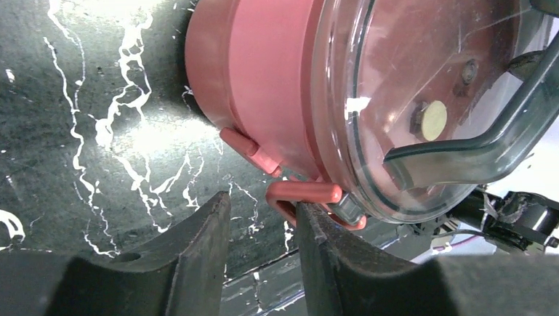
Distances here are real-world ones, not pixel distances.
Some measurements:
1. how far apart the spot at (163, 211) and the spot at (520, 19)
roughly 271 mm
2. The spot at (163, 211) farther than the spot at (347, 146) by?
roughly 142 mm
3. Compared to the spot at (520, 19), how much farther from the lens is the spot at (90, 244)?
roughly 88 mm
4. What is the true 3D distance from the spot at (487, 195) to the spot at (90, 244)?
roughly 556 mm
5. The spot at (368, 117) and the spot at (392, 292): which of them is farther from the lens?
the spot at (368, 117)
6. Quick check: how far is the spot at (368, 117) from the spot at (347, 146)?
roughly 14 mm
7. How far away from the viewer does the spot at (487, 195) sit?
roughly 514 mm
